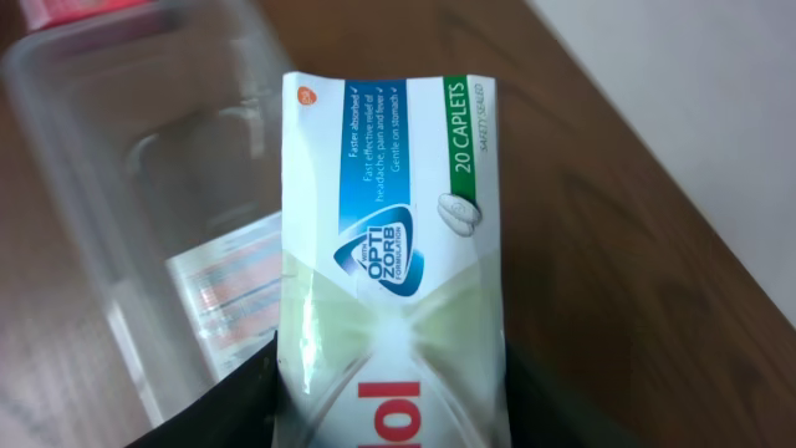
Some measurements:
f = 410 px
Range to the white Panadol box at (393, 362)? about 76 mm
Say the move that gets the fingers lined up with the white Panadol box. right by 0 mm and up by 16 mm
